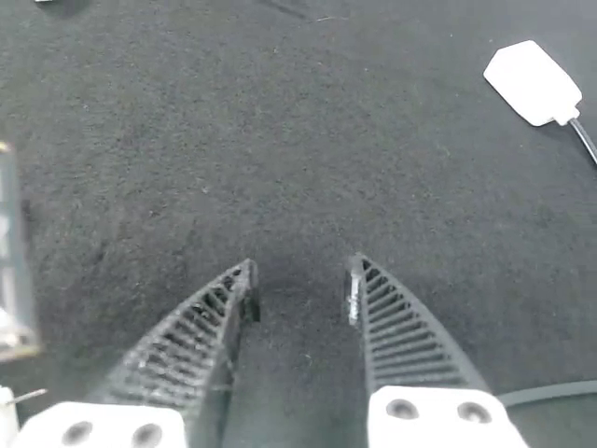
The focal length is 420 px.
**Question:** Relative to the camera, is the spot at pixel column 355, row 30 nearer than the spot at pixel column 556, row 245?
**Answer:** no

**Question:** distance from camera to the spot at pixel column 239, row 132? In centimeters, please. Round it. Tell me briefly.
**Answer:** About 22 centimeters.

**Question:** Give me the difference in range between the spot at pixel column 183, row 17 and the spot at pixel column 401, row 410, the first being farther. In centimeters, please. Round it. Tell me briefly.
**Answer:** Around 18 centimeters deeper.

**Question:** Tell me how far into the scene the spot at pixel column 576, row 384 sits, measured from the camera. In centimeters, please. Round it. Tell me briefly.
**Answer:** 17 centimeters, roughly.

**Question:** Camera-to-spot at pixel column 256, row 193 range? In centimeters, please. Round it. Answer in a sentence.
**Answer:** The spot at pixel column 256, row 193 sits about 20 centimeters away.

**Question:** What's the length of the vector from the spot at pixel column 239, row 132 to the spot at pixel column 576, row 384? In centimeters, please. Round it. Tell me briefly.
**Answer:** Estimated: 19 centimeters.

